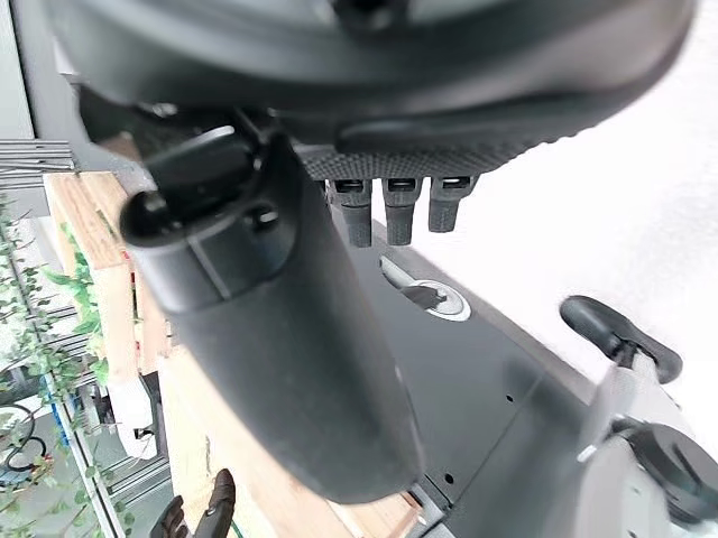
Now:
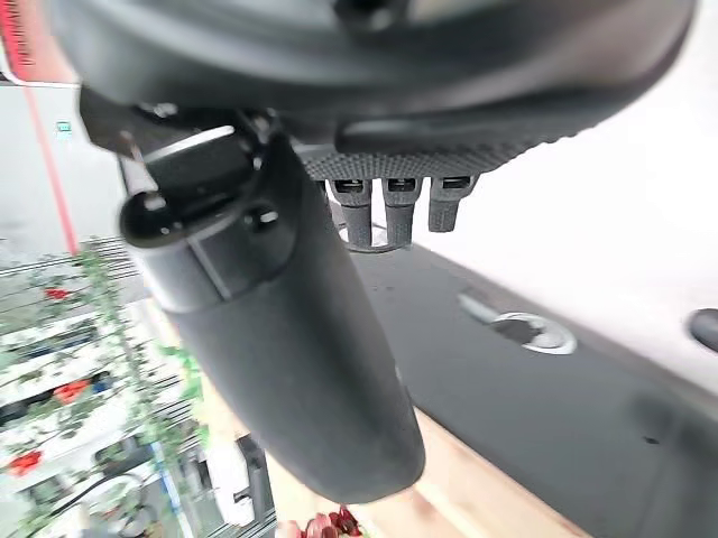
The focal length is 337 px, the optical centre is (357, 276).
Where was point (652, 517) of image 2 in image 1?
[498, 459]
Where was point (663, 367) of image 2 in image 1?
[535, 339]
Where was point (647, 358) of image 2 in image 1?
[525, 331]
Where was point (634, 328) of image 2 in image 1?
[520, 305]
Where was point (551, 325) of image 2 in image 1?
[455, 295]
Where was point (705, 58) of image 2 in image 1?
hidden
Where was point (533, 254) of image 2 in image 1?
hidden
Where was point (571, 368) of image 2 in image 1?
[463, 334]
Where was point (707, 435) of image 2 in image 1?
[556, 398]
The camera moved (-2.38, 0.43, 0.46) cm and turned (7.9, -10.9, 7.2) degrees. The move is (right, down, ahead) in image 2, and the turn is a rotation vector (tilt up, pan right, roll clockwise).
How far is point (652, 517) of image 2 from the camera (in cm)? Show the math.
Same point in image 1: (498, 459)
Lens distortion: too large to triangulate
Estimated depth: about 33.8 cm
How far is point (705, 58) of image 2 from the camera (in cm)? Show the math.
Same point in image 1: hidden, so can't triangulate
Estimated depth: about 41.0 cm
